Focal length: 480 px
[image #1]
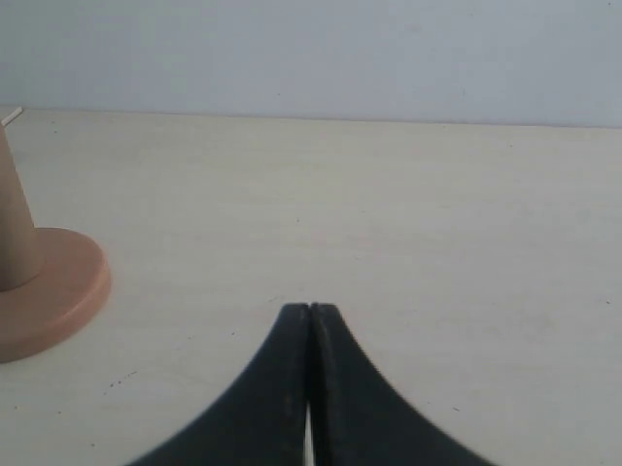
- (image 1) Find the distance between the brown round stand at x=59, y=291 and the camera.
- 13.8 inches.
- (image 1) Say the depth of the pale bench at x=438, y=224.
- 18.1 inches.
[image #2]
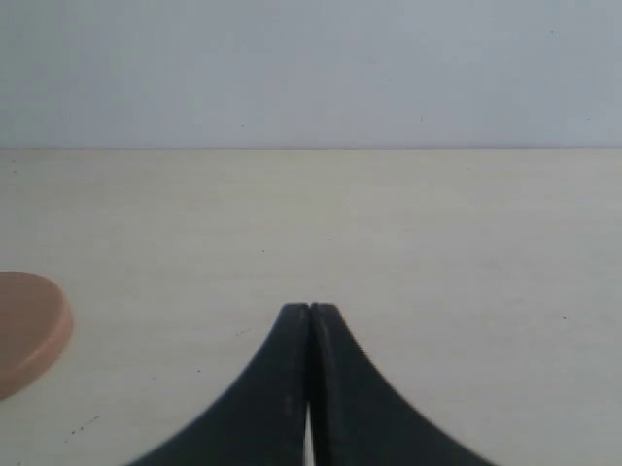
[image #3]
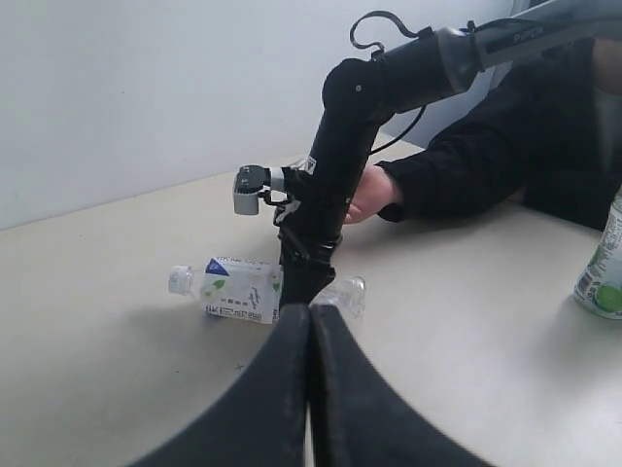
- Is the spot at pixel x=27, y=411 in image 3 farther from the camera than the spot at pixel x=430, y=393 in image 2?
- Yep.
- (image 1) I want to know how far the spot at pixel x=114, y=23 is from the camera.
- 23.5 inches.
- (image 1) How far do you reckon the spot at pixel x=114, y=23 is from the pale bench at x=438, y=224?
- 18.0 inches.
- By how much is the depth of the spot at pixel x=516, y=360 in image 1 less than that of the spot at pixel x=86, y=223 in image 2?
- 6.8 inches.
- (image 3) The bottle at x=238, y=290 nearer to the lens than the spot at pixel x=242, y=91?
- Yep.
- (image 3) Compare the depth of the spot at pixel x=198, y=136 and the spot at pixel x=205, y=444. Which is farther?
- The spot at pixel x=198, y=136.
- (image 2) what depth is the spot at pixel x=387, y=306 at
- 15.7 inches.
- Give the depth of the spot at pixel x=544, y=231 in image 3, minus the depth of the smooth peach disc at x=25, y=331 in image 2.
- 15.9 inches.
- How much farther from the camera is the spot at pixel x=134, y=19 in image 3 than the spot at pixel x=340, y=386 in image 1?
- 22.0 inches.
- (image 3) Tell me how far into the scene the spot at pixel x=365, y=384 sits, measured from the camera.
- 3.2 inches.
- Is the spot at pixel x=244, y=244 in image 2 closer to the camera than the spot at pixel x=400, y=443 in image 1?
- Nope.
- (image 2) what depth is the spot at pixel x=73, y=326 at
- 14.7 inches.
